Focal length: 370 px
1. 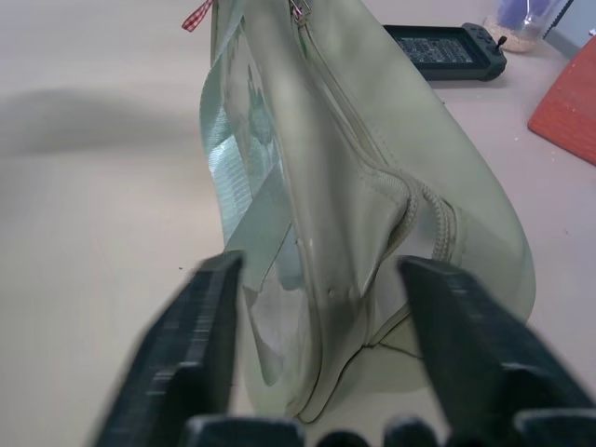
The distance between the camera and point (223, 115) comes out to 24 cm.
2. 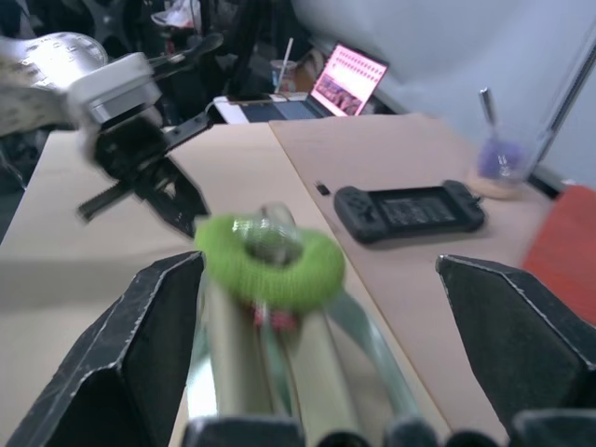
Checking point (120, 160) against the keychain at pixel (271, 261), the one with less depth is the keychain at pixel (271, 261).
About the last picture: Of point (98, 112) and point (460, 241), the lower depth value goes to point (98, 112).
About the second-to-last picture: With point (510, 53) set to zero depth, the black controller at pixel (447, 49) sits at -8 cm.
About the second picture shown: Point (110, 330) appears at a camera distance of 6 cm.
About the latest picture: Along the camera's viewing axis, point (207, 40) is 27 cm out.
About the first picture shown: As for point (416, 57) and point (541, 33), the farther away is point (541, 33).
